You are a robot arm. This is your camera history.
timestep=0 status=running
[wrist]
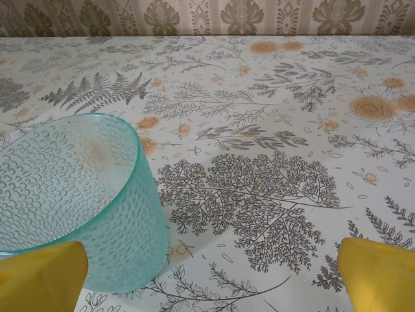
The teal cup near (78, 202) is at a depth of 16 centimetres.
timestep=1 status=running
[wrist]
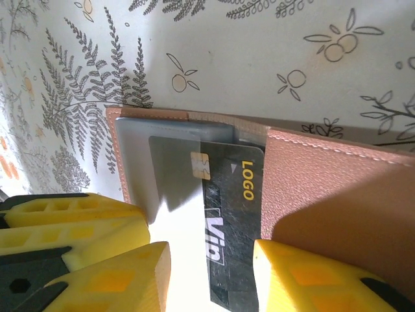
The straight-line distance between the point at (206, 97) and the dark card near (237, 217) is 5 centimetres.
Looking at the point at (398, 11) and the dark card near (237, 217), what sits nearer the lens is the point at (398, 11).
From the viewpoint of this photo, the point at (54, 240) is 10 centimetres away.
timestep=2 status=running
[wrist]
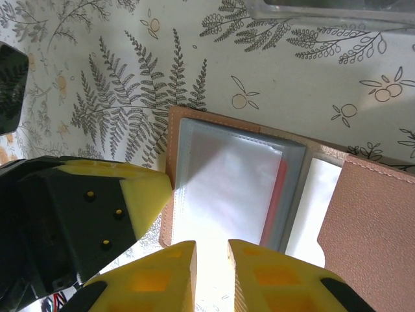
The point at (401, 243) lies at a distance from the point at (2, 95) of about 19 centimetres.
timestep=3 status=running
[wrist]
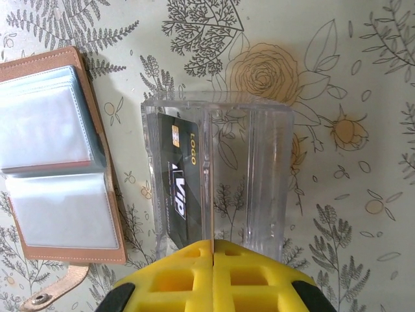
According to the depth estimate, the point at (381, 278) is 16 centimetres from the camera.
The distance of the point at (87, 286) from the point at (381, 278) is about 24 centimetres.
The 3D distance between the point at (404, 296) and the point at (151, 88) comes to 21 centimetres.
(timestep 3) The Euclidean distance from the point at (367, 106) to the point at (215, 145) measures 9 centimetres.
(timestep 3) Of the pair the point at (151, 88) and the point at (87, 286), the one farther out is the point at (87, 286).
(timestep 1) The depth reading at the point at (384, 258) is 7 centimetres.
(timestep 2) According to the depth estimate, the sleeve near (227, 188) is 14 centimetres from the camera.
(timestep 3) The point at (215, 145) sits 16 centimetres from the camera.
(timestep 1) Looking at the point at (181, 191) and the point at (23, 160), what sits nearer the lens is the point at (181, 191).
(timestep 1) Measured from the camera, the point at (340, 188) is 7 centimetres away.
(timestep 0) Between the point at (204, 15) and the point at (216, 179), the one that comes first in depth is the point at (216, 179).
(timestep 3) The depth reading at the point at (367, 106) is 13 centimetres.
